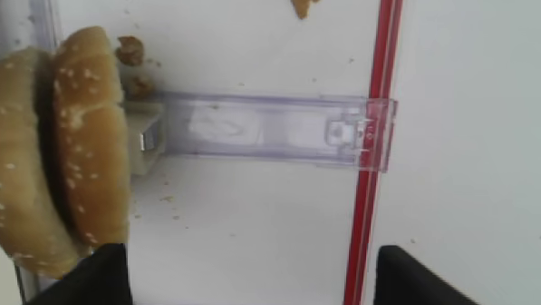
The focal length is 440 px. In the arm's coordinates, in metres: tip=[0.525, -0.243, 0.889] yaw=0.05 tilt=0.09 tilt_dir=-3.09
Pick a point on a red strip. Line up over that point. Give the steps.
Red strip: at (381, 63)
Spot straight below the gripper: (272, 135)
Error right in the picture ≈ 0.052 m
Error up in the picture ≈ 0.037 m
Picture right, in the arm's axes = (cos(yaw), sin(yaw)) = (cos(0.05), sin(0.05)) = (0.999, 0.050)
Picture up, in the arm's axes = (-sin(yaw), cos(yaw)) = (-0.050, 0.999)
Move = error right * picture right + error up * picture up = 0.052 * (0.999, 0.050) + 0.037 * (-0.050, 0.999) = (0.050, 0.040) m
Target = tip + move = (0.525, -0.243) + (0.050, 0.040) = (0.575, -0.203) m
Distance to move = sqrt(0.050^2 + 0.040^2) = 0.064 m
Lined up to begin with (within 0.02 m)? 0.064 >= 0.02, so no
